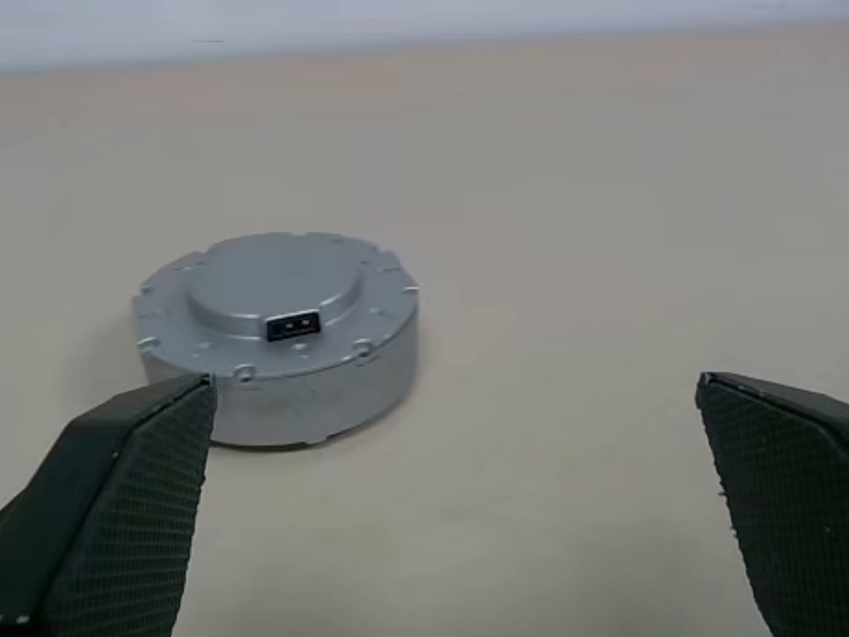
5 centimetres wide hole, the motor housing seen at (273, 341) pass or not Nope.
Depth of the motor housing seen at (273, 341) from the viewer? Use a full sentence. From the lens, the motor housing seen at (273, 341) is about 20.7 centimetres away.
